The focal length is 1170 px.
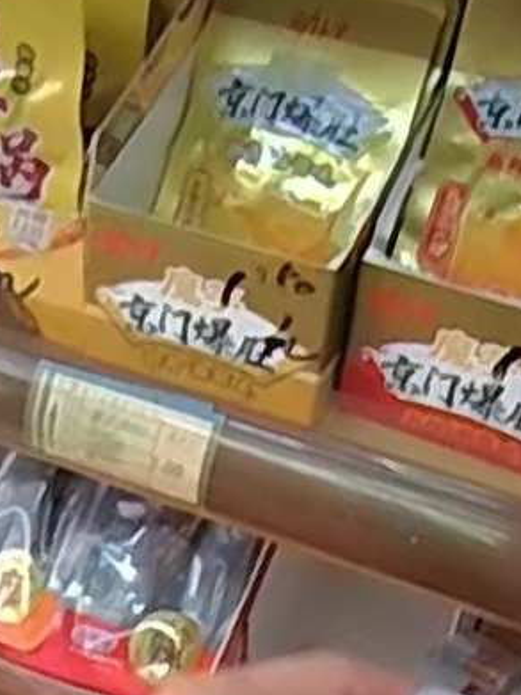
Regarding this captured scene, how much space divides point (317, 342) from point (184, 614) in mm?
163

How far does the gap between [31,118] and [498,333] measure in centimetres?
15.6

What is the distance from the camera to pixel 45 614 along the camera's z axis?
0.469 meters

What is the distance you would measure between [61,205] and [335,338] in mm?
96

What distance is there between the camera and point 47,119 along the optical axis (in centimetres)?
35.9

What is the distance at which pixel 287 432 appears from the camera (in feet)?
1.228

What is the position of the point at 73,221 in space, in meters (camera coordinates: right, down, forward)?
(-0.059, -0.040, 0.370)

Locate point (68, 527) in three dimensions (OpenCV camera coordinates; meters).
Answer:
(-0.078, 0.073, 0.479)

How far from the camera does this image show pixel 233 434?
0.377 meters

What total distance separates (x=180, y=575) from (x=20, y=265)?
151 millimetres

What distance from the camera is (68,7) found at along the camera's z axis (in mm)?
339

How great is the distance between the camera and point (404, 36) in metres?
0.385

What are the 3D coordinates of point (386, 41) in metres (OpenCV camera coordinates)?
(0.042, -0.101, 0.386)

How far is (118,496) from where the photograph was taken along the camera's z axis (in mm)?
482

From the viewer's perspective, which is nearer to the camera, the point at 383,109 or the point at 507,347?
the point at 507,347

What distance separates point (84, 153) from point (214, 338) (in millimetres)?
70

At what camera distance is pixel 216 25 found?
40.0 cm

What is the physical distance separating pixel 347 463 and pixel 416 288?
0.066 m

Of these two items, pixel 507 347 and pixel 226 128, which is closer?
pixel 507 347

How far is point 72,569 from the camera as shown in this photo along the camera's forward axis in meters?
0.475
